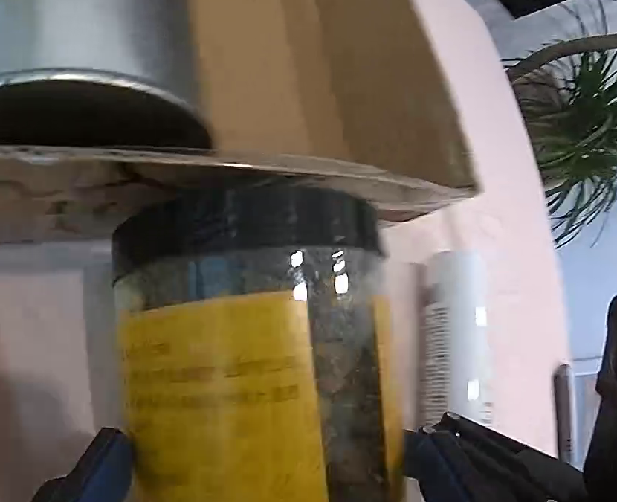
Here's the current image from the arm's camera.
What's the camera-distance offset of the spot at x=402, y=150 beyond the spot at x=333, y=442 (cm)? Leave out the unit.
15.8

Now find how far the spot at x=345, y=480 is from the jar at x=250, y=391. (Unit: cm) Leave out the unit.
3.1

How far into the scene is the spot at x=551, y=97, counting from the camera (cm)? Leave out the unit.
112.2

